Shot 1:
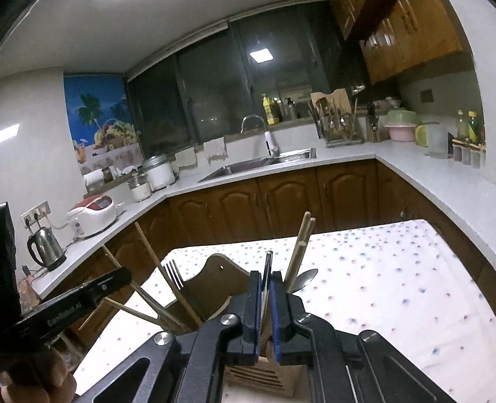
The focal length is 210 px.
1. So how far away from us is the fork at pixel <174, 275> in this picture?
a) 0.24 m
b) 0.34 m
a
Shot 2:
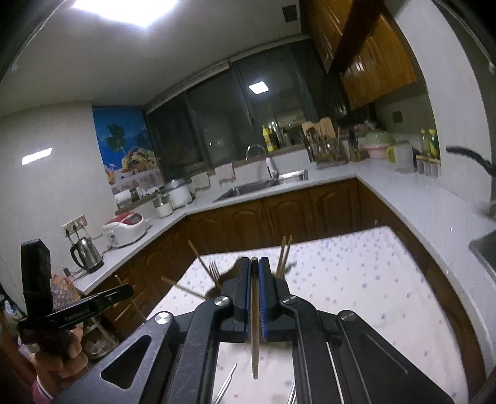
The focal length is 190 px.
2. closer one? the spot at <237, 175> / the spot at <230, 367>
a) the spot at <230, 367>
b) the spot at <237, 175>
a
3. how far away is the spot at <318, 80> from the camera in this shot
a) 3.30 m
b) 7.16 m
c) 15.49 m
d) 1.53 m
d
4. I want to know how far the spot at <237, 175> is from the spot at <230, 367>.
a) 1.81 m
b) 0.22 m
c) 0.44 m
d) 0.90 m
a
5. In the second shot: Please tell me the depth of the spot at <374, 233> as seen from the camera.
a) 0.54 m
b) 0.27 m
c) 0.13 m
a
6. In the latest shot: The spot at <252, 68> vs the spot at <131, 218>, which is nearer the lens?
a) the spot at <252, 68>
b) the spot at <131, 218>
b
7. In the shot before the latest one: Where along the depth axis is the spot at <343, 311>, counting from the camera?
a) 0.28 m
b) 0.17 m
a
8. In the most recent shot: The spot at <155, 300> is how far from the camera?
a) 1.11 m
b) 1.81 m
a
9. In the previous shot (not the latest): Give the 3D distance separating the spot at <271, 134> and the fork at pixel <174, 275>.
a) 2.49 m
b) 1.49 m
b
